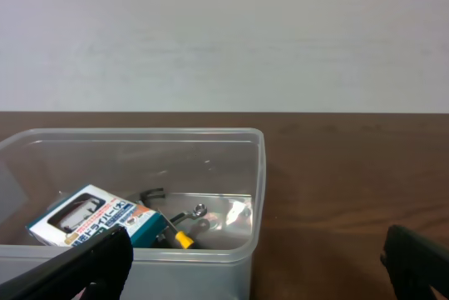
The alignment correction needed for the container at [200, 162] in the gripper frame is 71 mm to the left and 95 mm down.
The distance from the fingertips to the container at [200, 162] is 274 mm.
